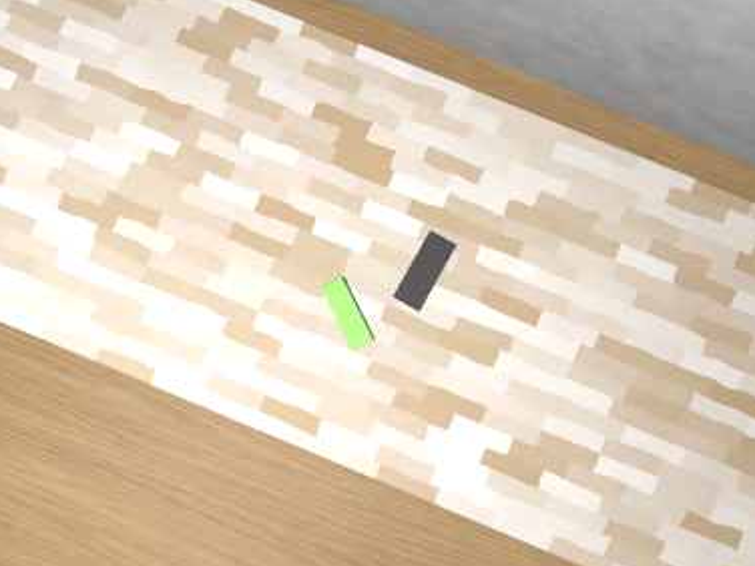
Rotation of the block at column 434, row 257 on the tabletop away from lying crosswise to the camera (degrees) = 61
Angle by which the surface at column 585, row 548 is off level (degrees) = 0
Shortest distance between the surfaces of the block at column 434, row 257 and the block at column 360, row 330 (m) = 0.047
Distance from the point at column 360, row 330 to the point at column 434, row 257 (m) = 0.140
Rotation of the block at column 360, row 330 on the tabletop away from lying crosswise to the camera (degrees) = 63
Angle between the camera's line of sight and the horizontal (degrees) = 87
